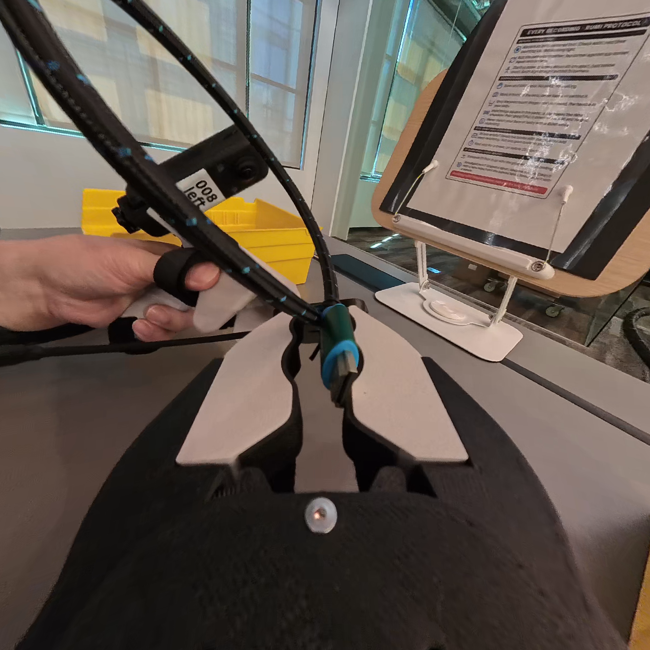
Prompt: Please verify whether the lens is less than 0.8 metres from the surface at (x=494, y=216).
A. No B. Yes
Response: B.

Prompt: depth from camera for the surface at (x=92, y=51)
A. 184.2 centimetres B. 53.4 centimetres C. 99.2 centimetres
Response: A.

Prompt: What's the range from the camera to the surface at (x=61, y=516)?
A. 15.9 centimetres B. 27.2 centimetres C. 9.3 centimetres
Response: A.

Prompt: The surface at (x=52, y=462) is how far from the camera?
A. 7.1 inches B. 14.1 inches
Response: A.

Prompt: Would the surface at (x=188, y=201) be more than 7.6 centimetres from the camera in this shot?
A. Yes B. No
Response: B.

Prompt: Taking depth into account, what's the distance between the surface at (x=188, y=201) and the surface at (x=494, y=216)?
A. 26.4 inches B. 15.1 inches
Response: B.

